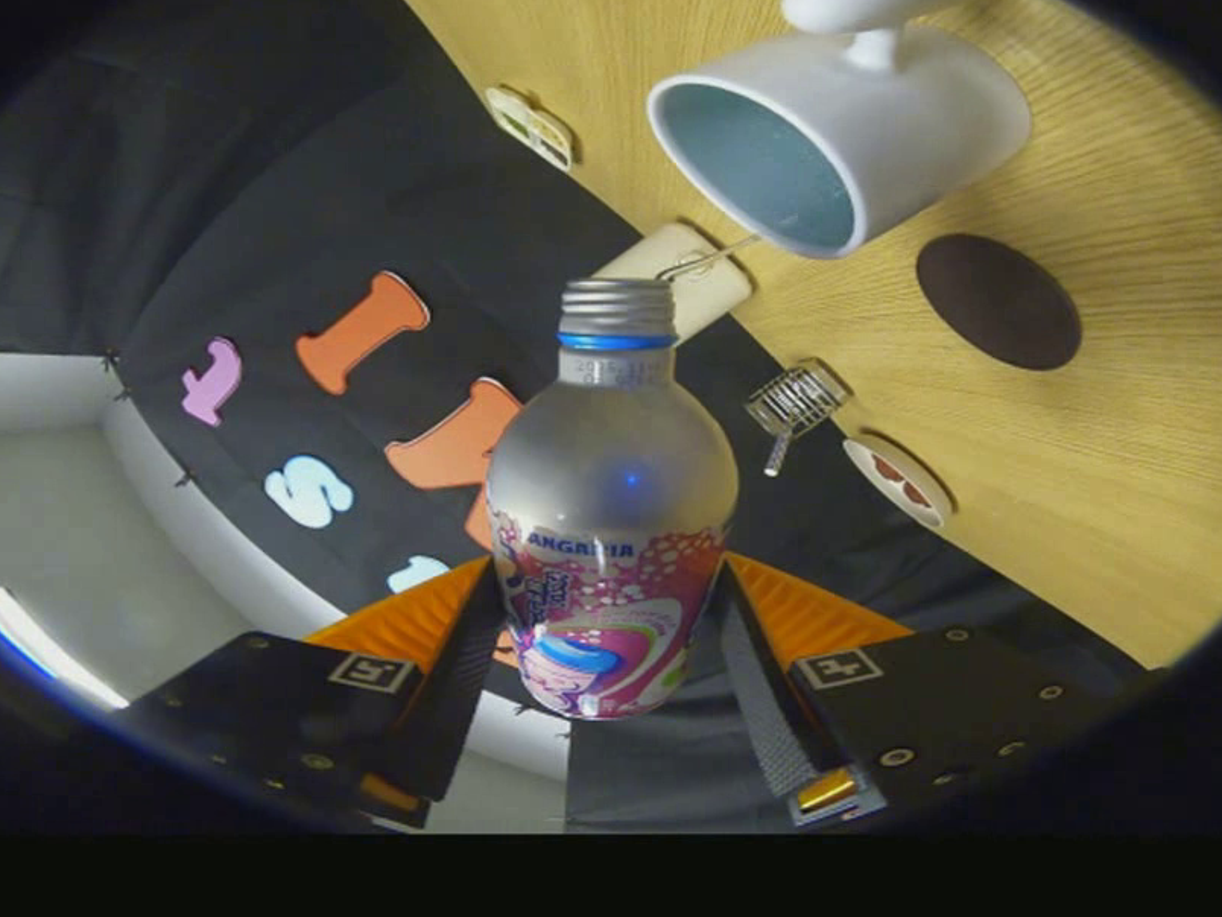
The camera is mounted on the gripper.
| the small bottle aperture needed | 5.7 centimetres. |
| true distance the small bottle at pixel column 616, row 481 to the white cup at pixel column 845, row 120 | 9.2 centimetres. |
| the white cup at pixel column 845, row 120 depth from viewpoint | 6.8 centimetres. |
